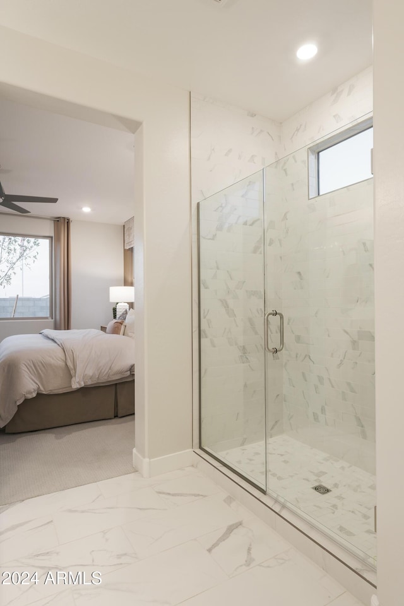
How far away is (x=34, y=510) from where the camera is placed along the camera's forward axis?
2043 mm

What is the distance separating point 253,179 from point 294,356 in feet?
3.93

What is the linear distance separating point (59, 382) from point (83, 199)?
10.5 feet

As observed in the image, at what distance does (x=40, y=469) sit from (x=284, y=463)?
171 centimetres

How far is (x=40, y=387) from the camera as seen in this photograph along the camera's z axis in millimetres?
3266

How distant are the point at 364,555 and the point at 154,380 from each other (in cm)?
151

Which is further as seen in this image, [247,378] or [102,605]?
[247,378]

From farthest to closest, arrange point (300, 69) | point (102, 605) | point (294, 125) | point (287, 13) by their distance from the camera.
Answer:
point (294, 125) → point (300, 69) → point (287, 13) → point (102, 605)

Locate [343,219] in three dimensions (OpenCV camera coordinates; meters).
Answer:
(0.88, -0.52, 2.24)

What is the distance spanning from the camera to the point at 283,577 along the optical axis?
152 centimetres

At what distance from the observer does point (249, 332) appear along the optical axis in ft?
7.97

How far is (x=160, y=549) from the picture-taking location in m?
1.71

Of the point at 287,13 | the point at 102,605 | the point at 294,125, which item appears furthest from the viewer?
the point at 294,125

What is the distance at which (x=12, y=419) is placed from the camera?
325 centimetres

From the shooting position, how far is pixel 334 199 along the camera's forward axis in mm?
2312

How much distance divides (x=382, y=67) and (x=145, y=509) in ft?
7.47

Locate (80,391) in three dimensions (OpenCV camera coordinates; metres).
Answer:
(-1.19, 0.87, 3.53)

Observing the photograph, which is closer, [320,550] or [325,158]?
[320,550]

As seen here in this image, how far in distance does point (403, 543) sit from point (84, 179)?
15.9 feet

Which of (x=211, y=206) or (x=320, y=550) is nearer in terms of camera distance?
(x=320, y=550)

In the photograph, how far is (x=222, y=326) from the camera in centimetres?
260

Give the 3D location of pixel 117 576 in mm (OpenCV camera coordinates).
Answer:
(-360, 1169, 1538)

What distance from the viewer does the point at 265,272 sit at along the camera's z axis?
2.28m
